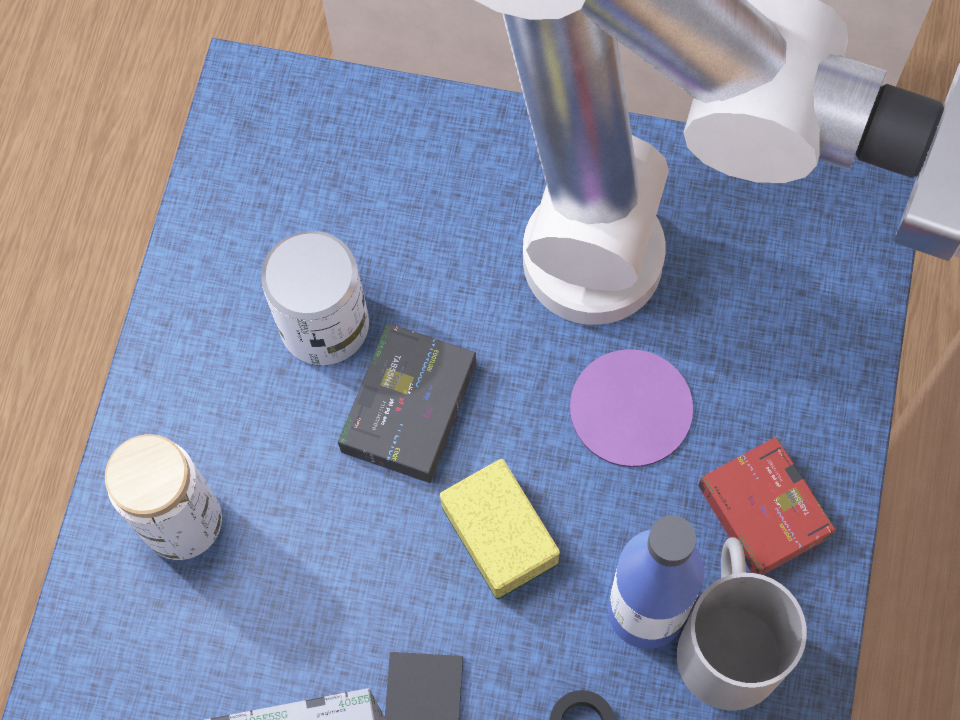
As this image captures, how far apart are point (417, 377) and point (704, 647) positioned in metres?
0.31

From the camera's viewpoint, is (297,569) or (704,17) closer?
(704,17)

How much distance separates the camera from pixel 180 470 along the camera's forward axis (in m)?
1.18

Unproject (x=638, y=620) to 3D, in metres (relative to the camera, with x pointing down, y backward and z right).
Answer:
(0.186, -1.182, 0.113)

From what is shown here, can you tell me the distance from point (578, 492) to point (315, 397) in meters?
0.23

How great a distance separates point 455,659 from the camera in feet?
4.14

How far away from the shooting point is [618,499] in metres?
1.31

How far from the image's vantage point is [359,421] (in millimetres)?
1308

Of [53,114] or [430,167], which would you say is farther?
[53,114]

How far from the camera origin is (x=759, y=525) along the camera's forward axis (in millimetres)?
1274

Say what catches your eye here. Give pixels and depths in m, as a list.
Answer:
- can (316, 297): 1.258 m
- mug (740, 636): 1.268 m

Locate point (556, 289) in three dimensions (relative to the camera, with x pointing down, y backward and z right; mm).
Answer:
(-57, -1337, 62)

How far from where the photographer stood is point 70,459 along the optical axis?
2.09m

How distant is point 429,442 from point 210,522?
180mm

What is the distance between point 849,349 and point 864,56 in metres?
0.54

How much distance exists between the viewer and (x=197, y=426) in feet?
4.40

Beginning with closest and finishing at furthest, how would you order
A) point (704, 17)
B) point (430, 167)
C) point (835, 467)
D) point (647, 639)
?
point (704, 17) < point (647, 639) < point (835, 467) < point (430, 167)

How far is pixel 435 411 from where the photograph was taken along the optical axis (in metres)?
1.31
